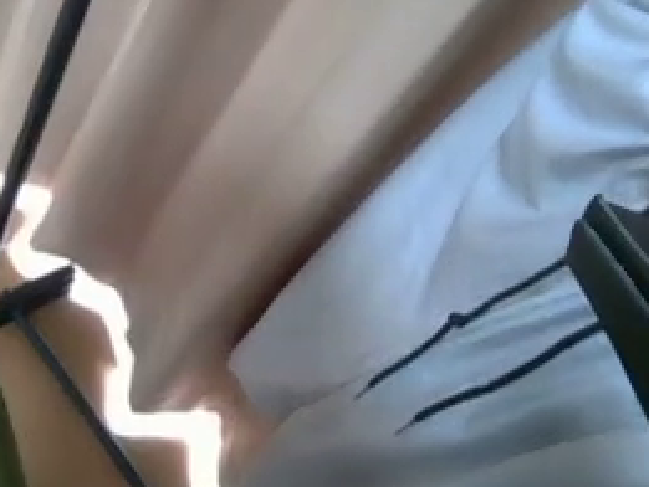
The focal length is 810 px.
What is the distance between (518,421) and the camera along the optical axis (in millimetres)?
397

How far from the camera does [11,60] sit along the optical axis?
105.9cm

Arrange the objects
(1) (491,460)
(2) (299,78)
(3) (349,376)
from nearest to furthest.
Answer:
(1) (491,460) < (3) (349,376) < (2) (299,78)

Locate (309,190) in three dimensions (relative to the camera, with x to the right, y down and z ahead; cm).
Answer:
(-1.4, -4.7, 74.0)

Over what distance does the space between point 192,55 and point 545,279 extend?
1.873 ft

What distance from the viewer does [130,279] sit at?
47.56 inches

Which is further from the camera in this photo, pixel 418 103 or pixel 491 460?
pixel 418 103

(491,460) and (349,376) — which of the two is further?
(349,376)

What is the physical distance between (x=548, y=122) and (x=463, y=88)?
0.530 feet

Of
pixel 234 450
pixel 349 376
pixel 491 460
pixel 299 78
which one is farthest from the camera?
pixel 234 450

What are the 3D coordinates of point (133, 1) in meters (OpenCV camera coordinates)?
(-0.203, -0.258, 0.845)

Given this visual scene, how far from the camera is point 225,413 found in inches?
46.28

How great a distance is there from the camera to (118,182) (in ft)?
3.543

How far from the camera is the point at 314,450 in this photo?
0.586 m

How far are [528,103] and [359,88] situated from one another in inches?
6.88

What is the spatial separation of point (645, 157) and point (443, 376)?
15.7 centimetres

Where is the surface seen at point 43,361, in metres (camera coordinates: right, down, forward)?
(-0.413, 0.176, 1.147)

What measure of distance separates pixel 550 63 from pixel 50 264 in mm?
935

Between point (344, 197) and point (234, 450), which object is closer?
point (344, 197)

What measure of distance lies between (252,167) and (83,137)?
0.321 m

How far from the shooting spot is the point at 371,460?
50.0cm

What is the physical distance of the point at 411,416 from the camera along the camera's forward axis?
478 mm

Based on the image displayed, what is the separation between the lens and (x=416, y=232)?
61.4 centimetres
